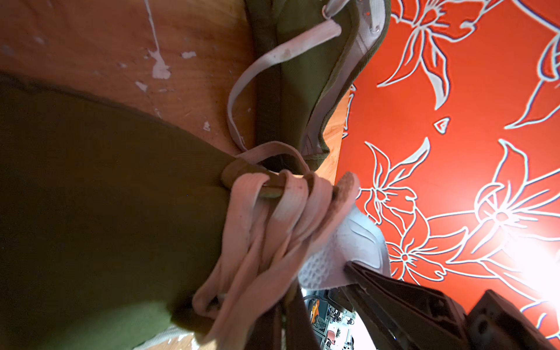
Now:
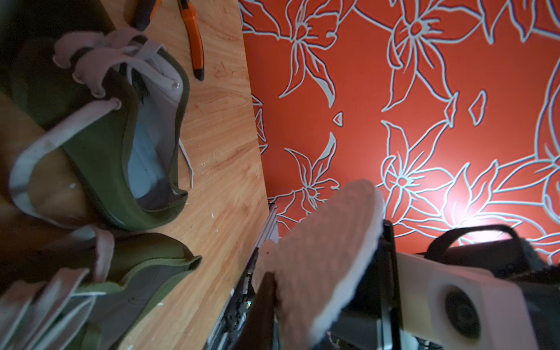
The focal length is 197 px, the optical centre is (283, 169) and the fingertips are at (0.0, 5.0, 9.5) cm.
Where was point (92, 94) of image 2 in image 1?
[323, 14]
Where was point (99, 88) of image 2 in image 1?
[336, 8]
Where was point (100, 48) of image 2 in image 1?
out of view
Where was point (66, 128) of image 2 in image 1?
[306, 40]
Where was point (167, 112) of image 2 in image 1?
[351, 61]
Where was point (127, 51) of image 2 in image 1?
out of view
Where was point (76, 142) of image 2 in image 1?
[294, 63]
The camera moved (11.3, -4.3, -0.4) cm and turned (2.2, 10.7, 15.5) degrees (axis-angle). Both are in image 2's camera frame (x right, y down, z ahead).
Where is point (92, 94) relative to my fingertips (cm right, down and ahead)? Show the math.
Same point in image 1: (323, 14)
Lens distortion: small
Corrected for the turn = (323, 14) rotated by (-2.2, -10.7, -15.5) degrees = (245, 26)
Shift in x = 245 - 92 = 153 px
Pixels from centre = 245 - 283 = -38 px
Depth = (focal length * move right - pixels from centre * move ahead) / shift = (197 * 11.3 - (-38) * (-0.4)) / 153 = (2226.1 - 15.2) / 153 = 2210.9 / 153 = 14.5 cm
Right of the camera ~ -14.2 cm
Down from the camera ~ -5.1 cm
Offset = (right, down, depth) - fingertips = (-14.2, -5.1, 14.5) - (0.0, 5.0, 9.5) = (-14.2, -10.1, 5.0) cm
Between the fingers? no
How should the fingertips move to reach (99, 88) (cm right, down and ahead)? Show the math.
Same point in image 1: (336, 8)
Lens distortion: small
Corrected for the turn = (336, 8) rotated by (-2.2, -10.7, -15.5) degrees = (256, 19)
Shift in x = 256 - 99 = 157 px
Pixels from centre = 256 - 283 = -27 px
Depth = (focal length * move right - pixels from centre * move ahead) / shift = (197 * 11.3 - (-27) * (-0.4)) / 157 = (2226.1 - 10.8) / 157 = 2215.3 / 157 = 14.1 cm
Right of the camera ~ -13.3 cm
Down from the camera ~ -5.4 cm
Offset = (right, down, depth) - fingertips = (-13.3, -5.4, 14.1) - (0.0, 5.0, 9.5) = (-13.3, -10.4, 4.6) cm
Between the fingers? no
